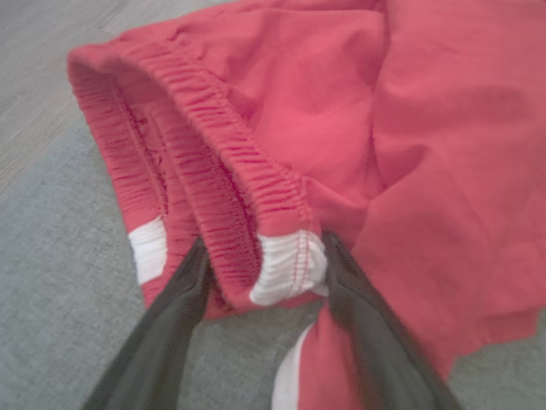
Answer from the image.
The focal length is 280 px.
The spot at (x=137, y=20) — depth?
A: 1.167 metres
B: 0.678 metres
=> B: 0.678 metres
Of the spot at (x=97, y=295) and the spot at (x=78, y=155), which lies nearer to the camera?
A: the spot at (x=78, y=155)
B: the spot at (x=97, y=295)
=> B: the spot at (x=97, y=295)
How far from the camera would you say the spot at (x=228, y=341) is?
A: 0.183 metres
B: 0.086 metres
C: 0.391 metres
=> B: 0.086 metres
